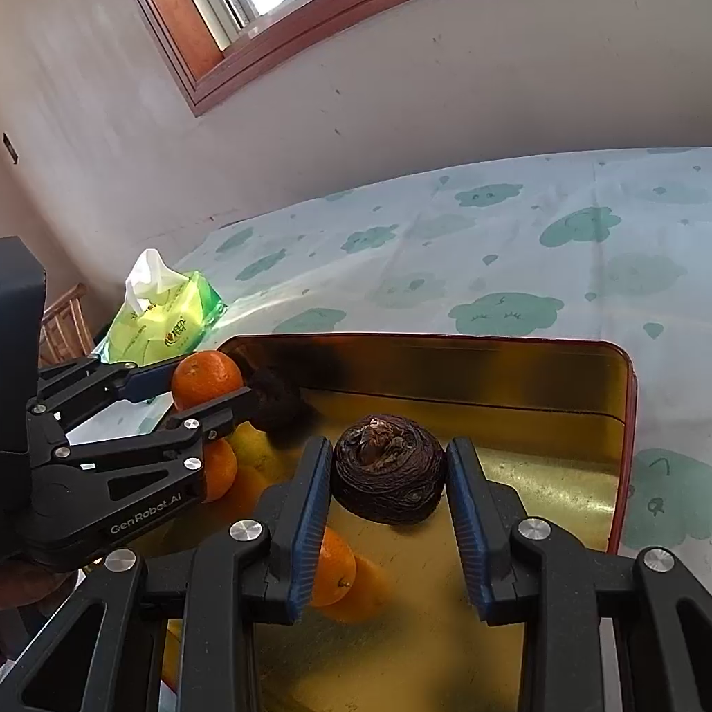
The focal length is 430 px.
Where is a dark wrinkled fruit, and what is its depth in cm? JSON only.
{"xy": [390, 478], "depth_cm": 10.7}
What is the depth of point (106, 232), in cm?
147.3
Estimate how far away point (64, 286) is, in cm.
221.7
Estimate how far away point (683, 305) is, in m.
0.20
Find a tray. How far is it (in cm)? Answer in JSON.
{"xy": [529, 371], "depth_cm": 17.1}
